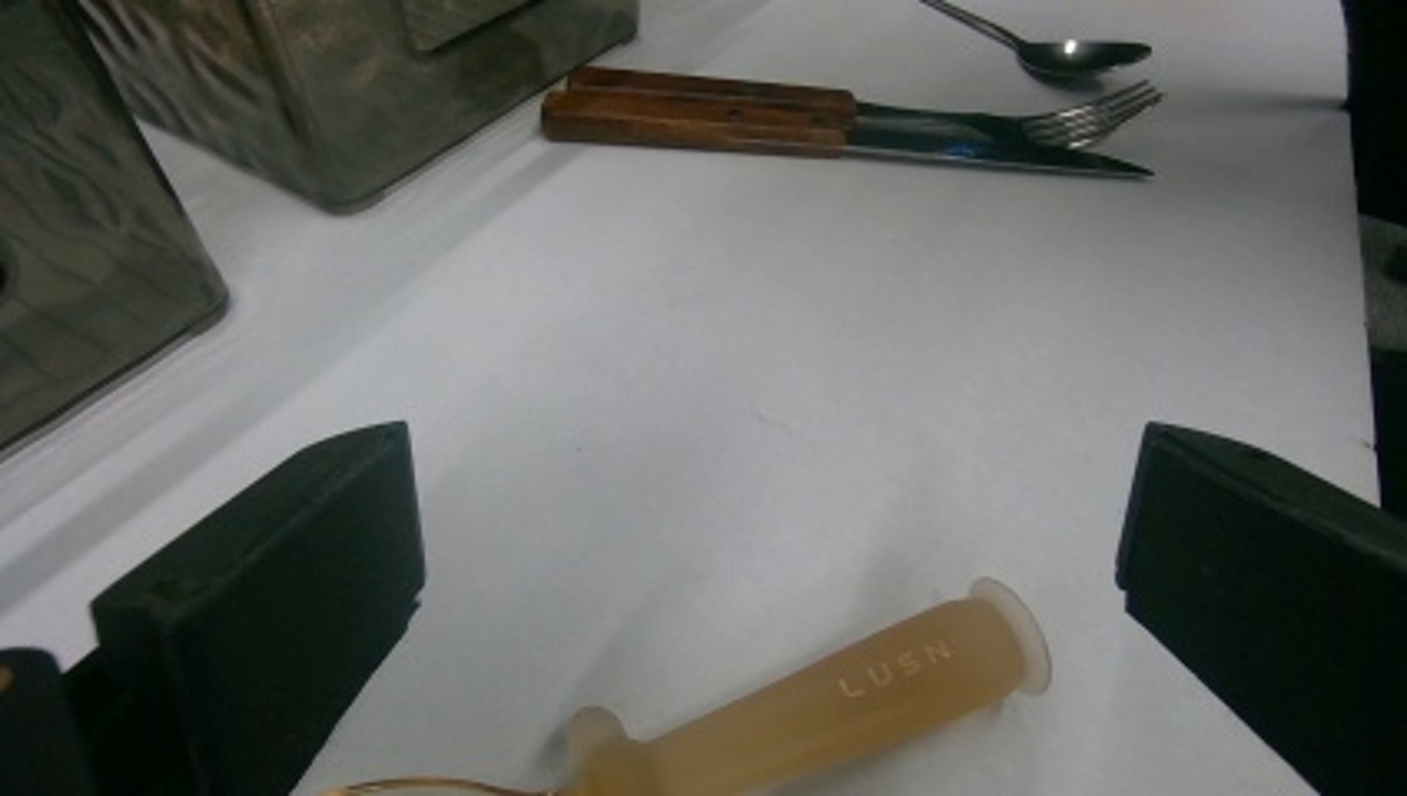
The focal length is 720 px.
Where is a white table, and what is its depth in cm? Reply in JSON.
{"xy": [748, 333], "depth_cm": 18.7}
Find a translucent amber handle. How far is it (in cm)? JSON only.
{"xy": [831, 698], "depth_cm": 11.6}
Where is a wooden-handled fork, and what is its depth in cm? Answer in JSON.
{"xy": [930, 114], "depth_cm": 25.2}
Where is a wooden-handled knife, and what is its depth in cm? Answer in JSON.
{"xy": [831, 137], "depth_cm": 23.5}
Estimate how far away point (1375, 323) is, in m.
0.216
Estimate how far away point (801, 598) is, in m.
0.143
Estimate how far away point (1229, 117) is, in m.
0.282
